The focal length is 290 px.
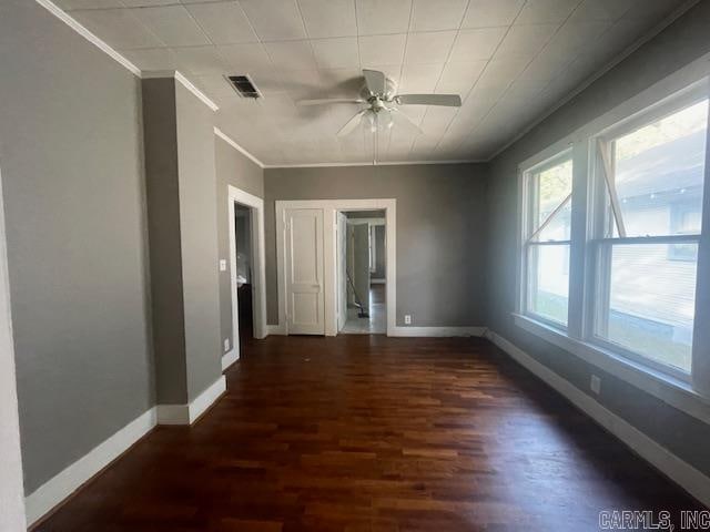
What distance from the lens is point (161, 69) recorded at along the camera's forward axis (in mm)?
2031

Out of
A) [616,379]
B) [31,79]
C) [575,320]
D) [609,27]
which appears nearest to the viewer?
[31,79]

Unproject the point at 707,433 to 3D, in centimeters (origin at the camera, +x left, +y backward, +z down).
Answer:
(-178, -147, 85)

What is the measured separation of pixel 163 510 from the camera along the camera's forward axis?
1.49 meters

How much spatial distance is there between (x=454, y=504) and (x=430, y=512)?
0.14 metres

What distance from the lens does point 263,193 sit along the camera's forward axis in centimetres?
435

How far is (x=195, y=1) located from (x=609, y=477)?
3.44 meters

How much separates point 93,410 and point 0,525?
1339mm

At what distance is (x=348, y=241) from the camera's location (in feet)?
19.6

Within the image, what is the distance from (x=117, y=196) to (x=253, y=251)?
2336 millimetres

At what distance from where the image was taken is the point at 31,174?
1.41 m

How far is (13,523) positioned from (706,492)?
273 centimetres

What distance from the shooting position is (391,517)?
1.43 meters

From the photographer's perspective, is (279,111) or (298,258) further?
(298,258)

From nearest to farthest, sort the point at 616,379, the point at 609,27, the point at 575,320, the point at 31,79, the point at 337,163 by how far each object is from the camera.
1. the point at 31,79
2. the point at 609,27
3. the point at 616,379
4. the point at 575,320
5. the point at 337,163

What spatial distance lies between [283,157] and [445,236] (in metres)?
2.55

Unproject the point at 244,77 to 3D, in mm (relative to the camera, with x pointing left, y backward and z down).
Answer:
(807, -2125, -1384)

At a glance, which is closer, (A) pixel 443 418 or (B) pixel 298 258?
(A) pixel 443 418

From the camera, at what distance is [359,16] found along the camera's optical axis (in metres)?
1.61

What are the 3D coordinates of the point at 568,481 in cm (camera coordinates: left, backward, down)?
(-120, -163, 121)

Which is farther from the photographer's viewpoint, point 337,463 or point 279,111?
point 279,111

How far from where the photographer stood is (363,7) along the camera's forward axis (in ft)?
5.09

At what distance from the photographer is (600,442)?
194cm
